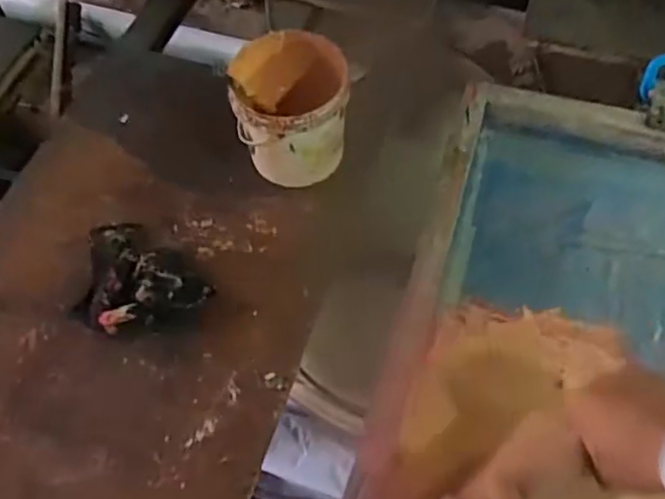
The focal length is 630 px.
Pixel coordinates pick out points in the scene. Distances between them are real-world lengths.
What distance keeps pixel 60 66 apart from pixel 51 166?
5.237ft

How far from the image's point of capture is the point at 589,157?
29.42 inches

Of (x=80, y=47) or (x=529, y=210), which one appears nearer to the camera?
(x=529, y=210)

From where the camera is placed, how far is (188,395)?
0.612 m

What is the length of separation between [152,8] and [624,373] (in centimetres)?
87.1

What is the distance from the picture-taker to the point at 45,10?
234.6cm

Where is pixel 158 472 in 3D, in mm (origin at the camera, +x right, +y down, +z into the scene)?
(-160, 204, 580)

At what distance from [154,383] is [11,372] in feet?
0.493

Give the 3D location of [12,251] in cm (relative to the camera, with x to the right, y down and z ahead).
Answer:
(-35.7, 0.3, 70.5)

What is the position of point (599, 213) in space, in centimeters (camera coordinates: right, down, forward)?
(30.0, -4.0, 71.3)

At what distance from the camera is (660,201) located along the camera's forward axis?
71.3 cm

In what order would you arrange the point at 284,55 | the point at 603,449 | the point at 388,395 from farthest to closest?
the point at 284,55 → the point at 388,395 → the point at 603,449

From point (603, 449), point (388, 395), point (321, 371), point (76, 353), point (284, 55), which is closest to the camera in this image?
point (603, 449)

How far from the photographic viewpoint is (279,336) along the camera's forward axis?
646 mm

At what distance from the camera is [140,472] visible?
581 millimetres

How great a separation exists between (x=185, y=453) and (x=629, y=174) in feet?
1.870

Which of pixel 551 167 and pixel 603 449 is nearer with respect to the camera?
pixel 603 449

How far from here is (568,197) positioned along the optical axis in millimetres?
725

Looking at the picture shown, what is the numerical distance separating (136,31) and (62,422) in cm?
64.8

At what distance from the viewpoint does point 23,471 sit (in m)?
0.599

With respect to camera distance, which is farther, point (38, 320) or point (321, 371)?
point (321, 371)

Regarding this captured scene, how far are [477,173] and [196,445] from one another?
43.0cm

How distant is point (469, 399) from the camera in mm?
591
